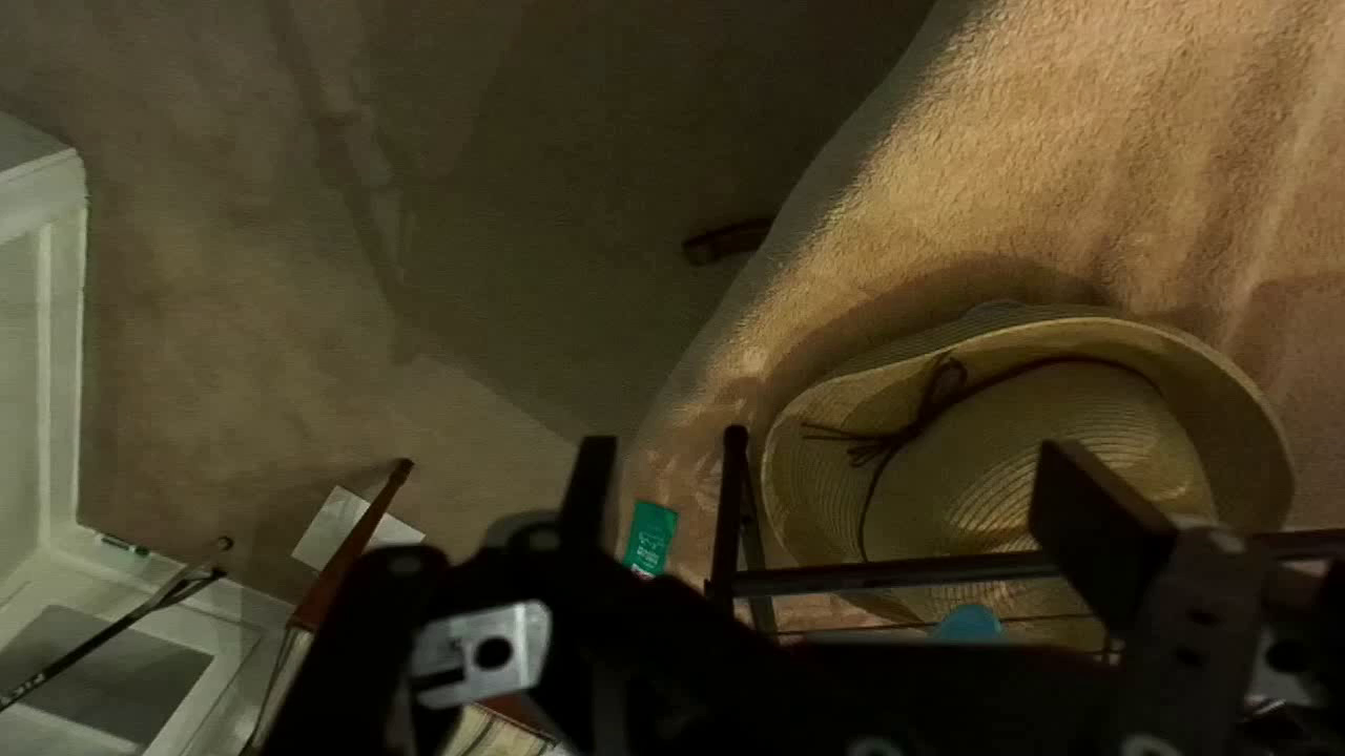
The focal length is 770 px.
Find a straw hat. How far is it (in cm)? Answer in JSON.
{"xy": [898, 460], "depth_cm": 47.6}
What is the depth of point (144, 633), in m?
2.057
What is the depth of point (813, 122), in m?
1.127
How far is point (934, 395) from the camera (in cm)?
47.6
